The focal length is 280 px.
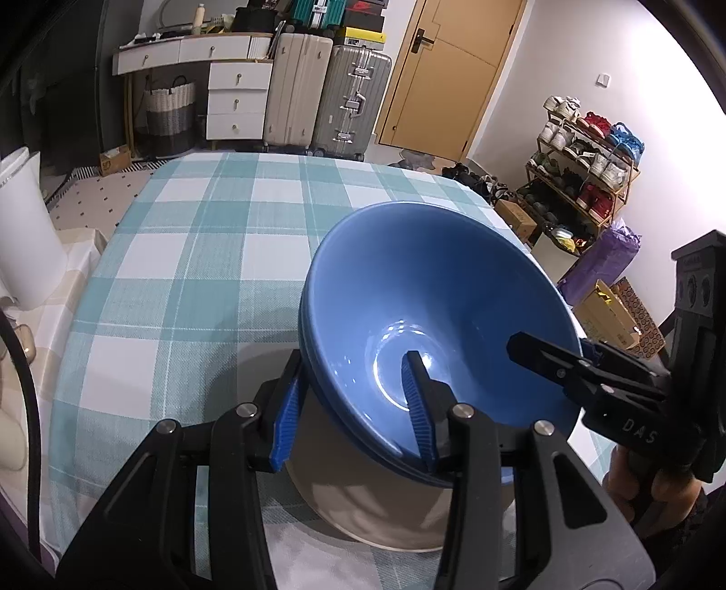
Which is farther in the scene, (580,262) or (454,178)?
(454,178)

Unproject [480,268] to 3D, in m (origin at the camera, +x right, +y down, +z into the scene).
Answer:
(0.105, -0.012, 0.218)

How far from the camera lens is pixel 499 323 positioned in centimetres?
21.0

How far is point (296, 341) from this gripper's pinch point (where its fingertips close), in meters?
0.161

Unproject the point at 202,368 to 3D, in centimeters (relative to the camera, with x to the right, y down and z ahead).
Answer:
(-14.5, 8.1, 22.8)

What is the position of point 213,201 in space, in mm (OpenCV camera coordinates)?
(-235, -134, 407)

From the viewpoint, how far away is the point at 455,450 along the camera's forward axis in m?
0.063

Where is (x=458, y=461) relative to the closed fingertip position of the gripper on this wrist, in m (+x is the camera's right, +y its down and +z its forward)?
(0.029, 0.015, -0.068)

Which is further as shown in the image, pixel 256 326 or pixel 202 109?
pixel 202 109

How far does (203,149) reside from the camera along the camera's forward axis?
65.38 inches

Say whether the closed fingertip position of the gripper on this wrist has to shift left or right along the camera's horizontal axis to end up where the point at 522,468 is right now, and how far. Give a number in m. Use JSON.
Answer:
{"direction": "right", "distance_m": 0.050}

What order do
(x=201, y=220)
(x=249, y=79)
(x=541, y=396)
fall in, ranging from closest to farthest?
(x=541, y=396)
(x=201, y=220)
(x=249, y=79)

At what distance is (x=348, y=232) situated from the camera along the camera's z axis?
0.546 feet

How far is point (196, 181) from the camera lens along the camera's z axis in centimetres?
43.9

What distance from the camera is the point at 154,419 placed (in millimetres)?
177

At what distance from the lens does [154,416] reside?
0.585 feet

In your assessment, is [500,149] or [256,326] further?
[500,149]

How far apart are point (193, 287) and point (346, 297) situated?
0.214 meters

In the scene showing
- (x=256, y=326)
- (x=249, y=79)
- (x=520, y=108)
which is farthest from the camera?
(x=520, y=108)

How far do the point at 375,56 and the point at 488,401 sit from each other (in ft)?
6.493

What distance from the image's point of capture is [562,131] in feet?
4.555

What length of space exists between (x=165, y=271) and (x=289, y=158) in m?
0.403

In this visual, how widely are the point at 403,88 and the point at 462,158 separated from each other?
112.4 centimetres

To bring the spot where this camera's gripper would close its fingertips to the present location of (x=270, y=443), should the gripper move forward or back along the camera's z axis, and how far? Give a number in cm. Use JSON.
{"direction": "back", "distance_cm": 6.4}

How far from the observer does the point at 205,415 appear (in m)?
0.198

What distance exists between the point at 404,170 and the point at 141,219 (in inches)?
24.30

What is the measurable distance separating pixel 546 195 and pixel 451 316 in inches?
88.96
